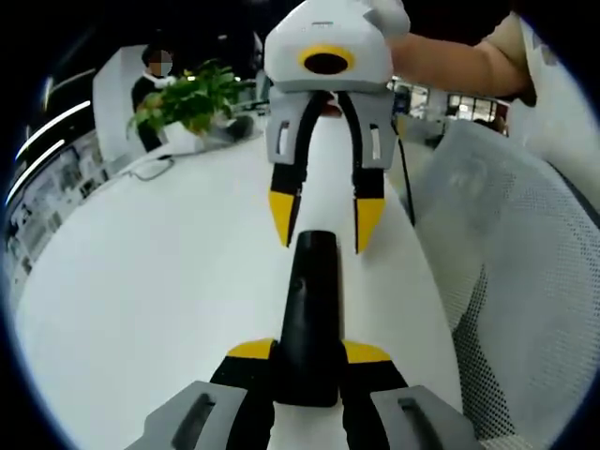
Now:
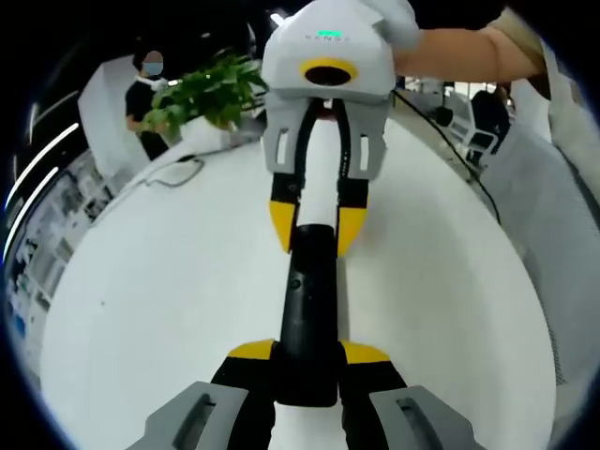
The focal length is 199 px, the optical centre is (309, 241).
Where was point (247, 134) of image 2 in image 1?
[216, 141]
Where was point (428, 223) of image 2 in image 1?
[309, 227]
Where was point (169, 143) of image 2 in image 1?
[162, 140]
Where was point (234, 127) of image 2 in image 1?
[205, 135]
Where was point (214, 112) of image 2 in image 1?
[188, 119]
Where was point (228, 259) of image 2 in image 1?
[146, 238]
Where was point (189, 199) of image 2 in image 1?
[149, 192]
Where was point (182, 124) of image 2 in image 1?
[163, 126]
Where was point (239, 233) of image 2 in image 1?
[161, 221]
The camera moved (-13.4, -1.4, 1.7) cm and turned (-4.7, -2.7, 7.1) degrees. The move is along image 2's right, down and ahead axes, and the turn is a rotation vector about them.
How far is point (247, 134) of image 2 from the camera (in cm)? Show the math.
Match in image 1: (216, 141)
Lens distortion: too large to triangulate
Depth: about 48.7 cm
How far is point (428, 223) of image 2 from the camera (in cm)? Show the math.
Match in image 1: (309, 227)
Lens distortion: too large to triangulate
Depth: about 20.4 cm
